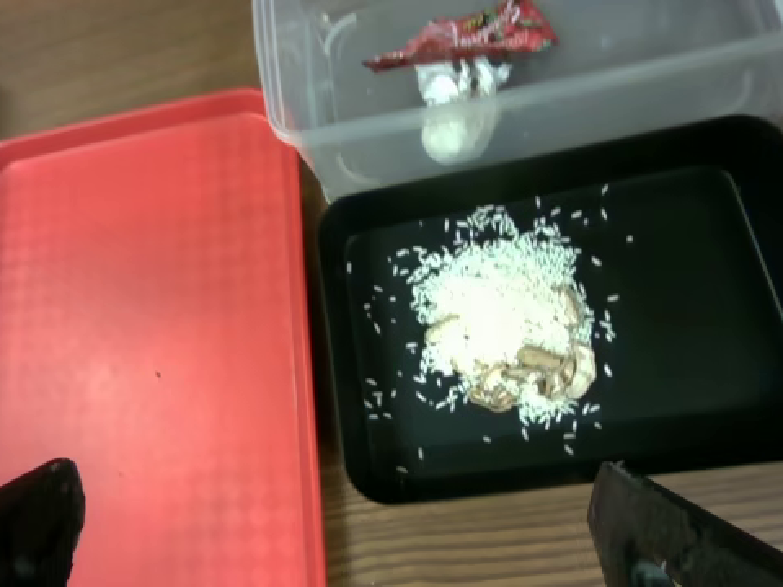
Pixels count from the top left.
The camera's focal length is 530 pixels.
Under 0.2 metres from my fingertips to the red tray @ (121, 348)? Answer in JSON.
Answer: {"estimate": false}
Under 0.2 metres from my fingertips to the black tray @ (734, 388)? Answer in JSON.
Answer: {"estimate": false}
